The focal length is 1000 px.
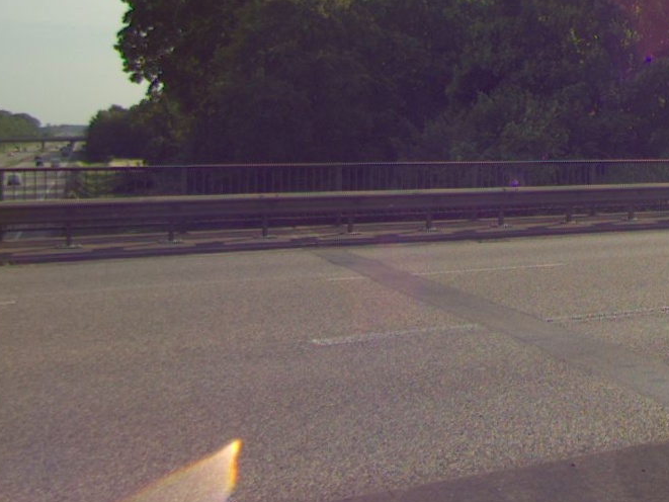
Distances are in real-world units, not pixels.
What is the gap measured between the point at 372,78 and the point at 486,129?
32.9 meters

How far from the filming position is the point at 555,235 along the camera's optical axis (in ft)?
47.7

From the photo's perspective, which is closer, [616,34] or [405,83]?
[616,34]

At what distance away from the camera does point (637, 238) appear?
13.8 metres

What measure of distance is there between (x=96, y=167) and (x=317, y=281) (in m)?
6.77

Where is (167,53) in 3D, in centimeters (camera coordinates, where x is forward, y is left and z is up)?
(7968, 1238, 1452)

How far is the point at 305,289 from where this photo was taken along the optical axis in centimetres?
966

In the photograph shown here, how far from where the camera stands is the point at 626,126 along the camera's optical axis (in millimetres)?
31083

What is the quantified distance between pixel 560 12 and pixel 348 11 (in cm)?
2893

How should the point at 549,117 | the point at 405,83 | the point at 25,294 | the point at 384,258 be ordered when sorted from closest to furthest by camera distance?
the point at 25,294
the point at 384,258
the point at 549,117
the point at 405,83

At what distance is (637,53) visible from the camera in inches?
1281

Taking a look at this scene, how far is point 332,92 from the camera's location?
59.6 meters

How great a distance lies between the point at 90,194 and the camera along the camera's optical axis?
583 inches

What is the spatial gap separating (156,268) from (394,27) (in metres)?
48.6

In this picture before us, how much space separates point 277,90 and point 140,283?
43.1 metres

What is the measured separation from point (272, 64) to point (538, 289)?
4719cm

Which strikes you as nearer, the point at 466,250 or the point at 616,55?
the point at 466,250

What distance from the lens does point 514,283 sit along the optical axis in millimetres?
9460

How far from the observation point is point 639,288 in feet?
29.2

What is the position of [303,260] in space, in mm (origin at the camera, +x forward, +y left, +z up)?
(12376, 334, -103)

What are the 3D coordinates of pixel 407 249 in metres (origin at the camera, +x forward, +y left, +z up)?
(13.17, -0.96, 0.01)

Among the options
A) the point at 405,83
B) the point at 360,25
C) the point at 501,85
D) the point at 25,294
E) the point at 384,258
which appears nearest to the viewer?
the point at 25,294

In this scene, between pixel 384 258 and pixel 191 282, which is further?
pixel 384 258
